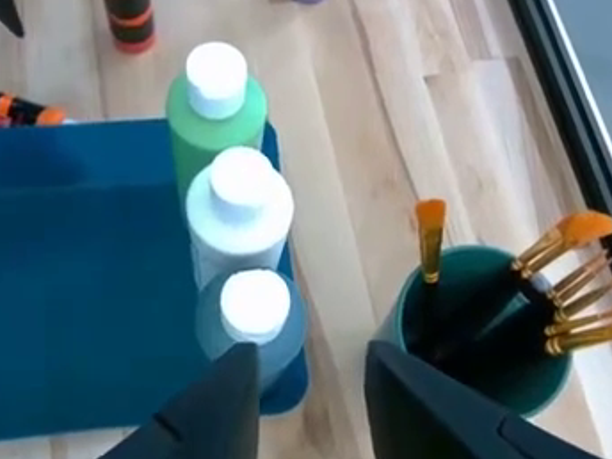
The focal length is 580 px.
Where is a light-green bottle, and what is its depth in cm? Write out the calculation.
Position in the image: (214, 102)
Opposite edges: (170, 127), (266, 112)
Span in pixels = √((266 − 170)² + (127 − 112)²) = 97 px
Real span ≈ 4.7 cm
Depth = focal length × real span ÷ span in pixels = 580 × 4.7 ÷ 97 = 28.1 cm
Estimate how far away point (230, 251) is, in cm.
26.0
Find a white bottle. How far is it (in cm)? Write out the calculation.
Position in the image: (239, 200)
Opposite edges: (188, 222), (292, 207)
Span in pixels = √((292 − 188)² + (222 − 207)²) = 105 px
Real span ≈ 4.7 cm
Depth = focal length × real span ÷ span in pixels = 580 × 4.7 ÷ 105 = 26.0 cm
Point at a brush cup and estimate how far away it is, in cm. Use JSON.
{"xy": [523, 385], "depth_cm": 28.6}
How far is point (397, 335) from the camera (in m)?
0.27
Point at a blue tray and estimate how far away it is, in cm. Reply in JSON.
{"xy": [9, 315], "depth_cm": 37.8}
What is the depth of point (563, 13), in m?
1.61
